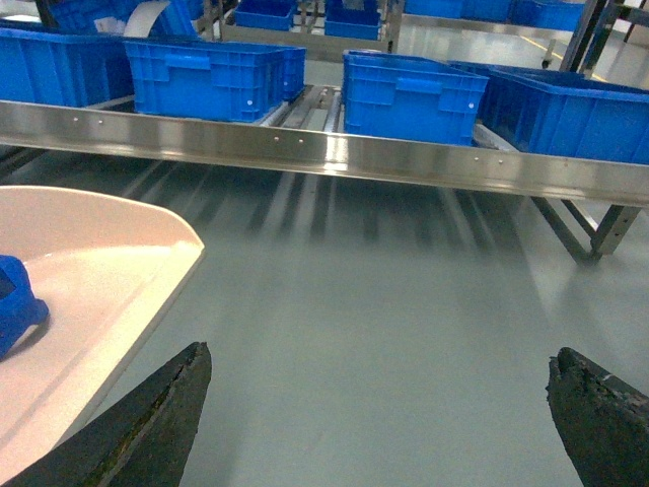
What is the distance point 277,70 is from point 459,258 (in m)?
0.802

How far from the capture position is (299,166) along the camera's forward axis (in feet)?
3.200

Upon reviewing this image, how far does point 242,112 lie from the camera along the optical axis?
101.6 cm

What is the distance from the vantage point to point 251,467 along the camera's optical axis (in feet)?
2.261

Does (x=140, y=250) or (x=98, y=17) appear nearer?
(x=140, y=250)

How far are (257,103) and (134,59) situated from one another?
30.4 cm

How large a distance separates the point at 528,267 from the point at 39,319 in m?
1.213

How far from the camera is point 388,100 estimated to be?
3.124 ft

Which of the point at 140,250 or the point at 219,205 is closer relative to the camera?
the point at 140,250

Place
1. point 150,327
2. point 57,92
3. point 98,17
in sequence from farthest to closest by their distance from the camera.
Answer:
point 98,17 → point 57,92 → point 150,327

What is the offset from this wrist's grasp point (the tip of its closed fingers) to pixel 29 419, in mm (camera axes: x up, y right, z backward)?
(-56, -153, -89)

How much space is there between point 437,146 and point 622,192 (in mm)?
467

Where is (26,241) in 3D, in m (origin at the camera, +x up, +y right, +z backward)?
(0.008, -0.220, -0.288)

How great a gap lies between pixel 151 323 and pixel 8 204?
0.141 meters

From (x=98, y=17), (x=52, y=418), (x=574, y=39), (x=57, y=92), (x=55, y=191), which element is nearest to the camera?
(x=52, y=418)

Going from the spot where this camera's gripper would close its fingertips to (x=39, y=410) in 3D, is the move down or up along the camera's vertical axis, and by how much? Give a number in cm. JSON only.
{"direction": "down", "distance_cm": 5.3}

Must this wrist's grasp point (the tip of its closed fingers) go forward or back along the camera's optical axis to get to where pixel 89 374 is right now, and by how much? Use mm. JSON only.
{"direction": "forward", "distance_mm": 110}

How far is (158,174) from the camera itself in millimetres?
1528

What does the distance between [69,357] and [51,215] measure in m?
0.116

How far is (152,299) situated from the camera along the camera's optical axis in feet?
0.841

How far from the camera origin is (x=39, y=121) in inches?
36.85

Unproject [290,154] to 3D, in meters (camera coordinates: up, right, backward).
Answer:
(0.233, -0.100, -0.963)

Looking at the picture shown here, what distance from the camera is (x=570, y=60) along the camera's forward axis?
1.568m

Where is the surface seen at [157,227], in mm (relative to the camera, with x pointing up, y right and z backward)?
(18, -129, -298)

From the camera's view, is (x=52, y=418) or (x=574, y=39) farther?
(x=574, y=39)

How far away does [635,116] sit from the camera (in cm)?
94.1

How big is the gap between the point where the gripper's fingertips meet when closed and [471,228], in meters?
1.339
